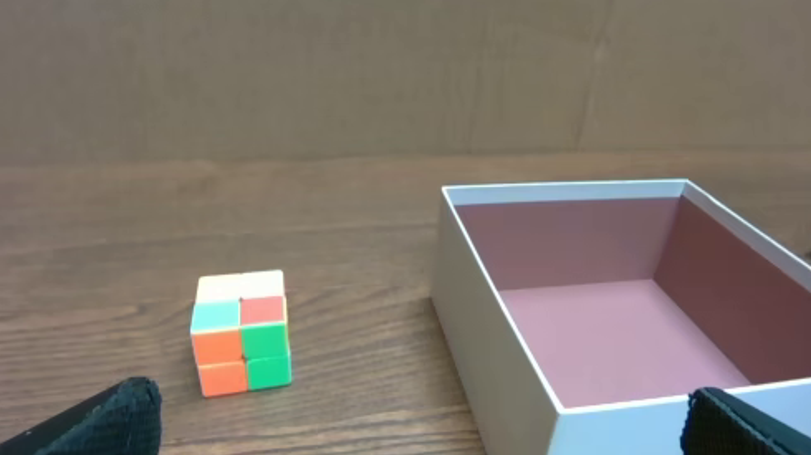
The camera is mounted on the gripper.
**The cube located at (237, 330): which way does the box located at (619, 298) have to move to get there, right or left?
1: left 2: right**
1

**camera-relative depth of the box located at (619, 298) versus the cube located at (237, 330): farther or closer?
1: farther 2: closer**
1

